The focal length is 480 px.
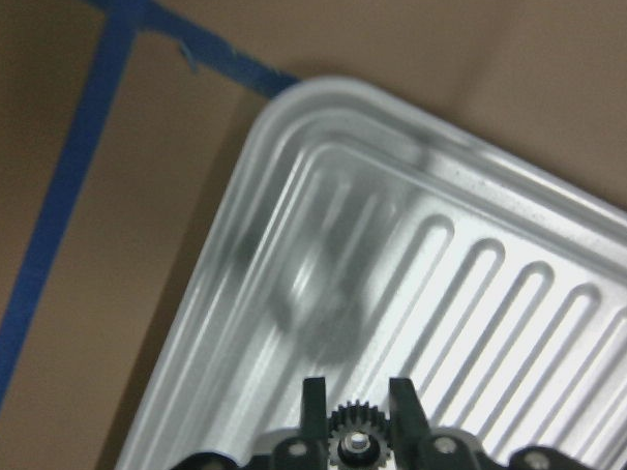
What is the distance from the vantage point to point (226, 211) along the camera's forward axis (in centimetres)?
15.7

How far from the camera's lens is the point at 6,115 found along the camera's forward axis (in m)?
0.158

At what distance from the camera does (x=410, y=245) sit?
167mm

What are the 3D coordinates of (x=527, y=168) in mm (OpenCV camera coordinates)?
(67, -21, 150)

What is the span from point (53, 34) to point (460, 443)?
0.546 feet

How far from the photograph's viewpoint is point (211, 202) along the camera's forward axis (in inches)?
6.50

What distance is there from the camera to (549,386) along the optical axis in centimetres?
18.0

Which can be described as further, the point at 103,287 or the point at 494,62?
the point at 103,287

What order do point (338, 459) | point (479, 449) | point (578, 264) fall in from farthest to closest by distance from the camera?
point (578, 264)
point (338, 459)
point (479, 449)

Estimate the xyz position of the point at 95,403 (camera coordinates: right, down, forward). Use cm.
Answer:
(-8.3, 6.4, 18.5)

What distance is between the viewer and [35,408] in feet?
0.610

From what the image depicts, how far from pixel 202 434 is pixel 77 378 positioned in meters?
0.052

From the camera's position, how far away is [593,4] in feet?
0.485

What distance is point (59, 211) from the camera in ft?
0.545

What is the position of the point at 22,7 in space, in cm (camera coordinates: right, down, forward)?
(-9.0, -7.1, 15.0)

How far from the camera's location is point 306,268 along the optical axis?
16.9 centimetres

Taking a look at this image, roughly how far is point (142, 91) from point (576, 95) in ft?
0.462

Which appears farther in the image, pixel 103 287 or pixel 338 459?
pixel 103 287

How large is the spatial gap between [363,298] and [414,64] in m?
0.081

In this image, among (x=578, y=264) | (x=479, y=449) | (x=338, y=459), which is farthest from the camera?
(x=578, y=264)

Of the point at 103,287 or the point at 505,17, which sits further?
the point at 103,287

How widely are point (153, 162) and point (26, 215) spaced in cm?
4.9

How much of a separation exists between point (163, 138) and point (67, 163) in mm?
34
